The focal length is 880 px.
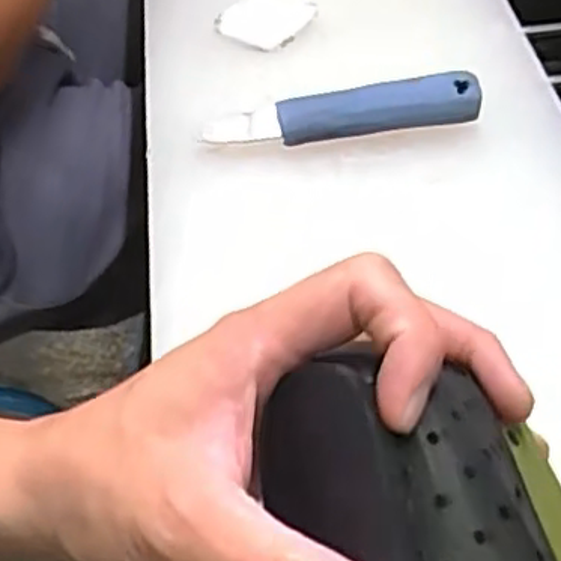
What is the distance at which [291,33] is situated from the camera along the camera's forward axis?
56.2 centimetres

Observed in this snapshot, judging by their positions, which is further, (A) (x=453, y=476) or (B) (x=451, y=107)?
(B) (x=451, y=107)

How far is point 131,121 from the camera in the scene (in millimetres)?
720

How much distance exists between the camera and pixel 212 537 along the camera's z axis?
0.811 ft

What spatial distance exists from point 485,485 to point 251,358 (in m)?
0.078

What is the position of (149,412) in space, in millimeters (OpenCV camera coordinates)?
(-40, 40, 273)

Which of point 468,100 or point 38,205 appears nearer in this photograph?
point 468,100

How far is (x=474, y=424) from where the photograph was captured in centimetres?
27.7

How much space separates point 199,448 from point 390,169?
27.4 centimetres

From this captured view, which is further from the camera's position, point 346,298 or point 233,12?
point 233,12

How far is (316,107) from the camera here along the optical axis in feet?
1.618

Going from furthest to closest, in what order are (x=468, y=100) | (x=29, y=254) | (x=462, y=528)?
(x=29, y=254) → (x=468, y=100) → (x=462, y=528)

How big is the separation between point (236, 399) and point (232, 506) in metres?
0.033

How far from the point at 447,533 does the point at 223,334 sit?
0.297 feet

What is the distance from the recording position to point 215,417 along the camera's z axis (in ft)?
0.891

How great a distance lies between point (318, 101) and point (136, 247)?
0.251 meters

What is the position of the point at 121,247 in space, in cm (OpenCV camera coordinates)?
(-12.4, -2.6, 69.0)

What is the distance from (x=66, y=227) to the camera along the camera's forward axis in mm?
652

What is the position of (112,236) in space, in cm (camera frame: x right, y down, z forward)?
(-12.9, -3.4, 67.9)

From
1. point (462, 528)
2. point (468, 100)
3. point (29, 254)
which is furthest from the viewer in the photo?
point (29, 254)

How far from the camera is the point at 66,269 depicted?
674 mm

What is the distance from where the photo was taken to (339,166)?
1.615 feet

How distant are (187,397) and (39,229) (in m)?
0.406
